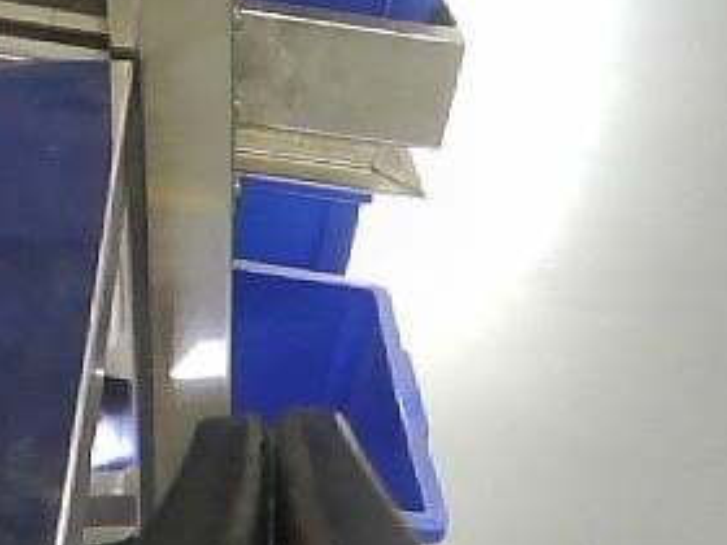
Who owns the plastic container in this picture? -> The photo can't tell me that.
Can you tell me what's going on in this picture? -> A gripper's dark fingers point toward an open blue plastic bin beside a metal frame, with more blue surfaces nearby and a pale floor with a bright glare on the right.
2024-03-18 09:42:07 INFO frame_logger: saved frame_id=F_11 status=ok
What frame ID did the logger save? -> F_11
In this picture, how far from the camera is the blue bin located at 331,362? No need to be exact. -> 51 inches
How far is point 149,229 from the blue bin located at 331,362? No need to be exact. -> 24 inches
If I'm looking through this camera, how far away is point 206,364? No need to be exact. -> 29 inches
